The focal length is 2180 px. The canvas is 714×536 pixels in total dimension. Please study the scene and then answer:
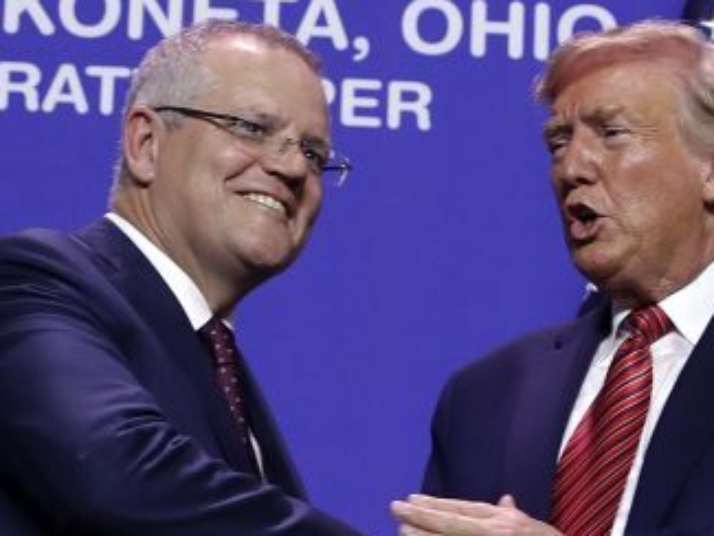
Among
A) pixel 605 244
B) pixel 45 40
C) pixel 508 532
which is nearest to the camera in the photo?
pixel 508 532

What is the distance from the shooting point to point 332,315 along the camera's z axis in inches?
179

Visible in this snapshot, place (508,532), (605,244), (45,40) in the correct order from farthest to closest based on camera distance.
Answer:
(45,40) → (605,244) → (508,532)

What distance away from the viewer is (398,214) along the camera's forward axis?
454 centimetres

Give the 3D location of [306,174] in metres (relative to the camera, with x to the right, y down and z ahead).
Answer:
(-0.07, -0.13, 3.14)

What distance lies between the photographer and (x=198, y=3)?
179 inches

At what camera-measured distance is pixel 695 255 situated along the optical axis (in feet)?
10.6

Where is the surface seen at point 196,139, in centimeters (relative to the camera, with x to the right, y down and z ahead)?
(-23, -18, 310)

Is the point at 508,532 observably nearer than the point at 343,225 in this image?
Yes

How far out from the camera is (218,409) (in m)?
2.82

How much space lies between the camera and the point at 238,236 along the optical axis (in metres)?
3.08

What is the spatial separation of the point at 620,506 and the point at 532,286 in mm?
1579

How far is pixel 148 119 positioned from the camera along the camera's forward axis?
10.3 feet

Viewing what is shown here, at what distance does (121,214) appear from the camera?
3.15 metres

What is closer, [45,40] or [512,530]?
[512,530]

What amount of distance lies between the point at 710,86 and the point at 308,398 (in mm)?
1497

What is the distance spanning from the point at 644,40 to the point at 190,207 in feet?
2.42

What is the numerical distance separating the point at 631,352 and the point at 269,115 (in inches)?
24.5

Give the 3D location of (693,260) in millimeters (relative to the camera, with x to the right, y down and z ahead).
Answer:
(497, -11, 3235)

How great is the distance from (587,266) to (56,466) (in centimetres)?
104

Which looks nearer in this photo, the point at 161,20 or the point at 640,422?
the point at 640,422

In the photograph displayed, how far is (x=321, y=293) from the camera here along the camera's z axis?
14.9 feet

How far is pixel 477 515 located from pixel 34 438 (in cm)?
59
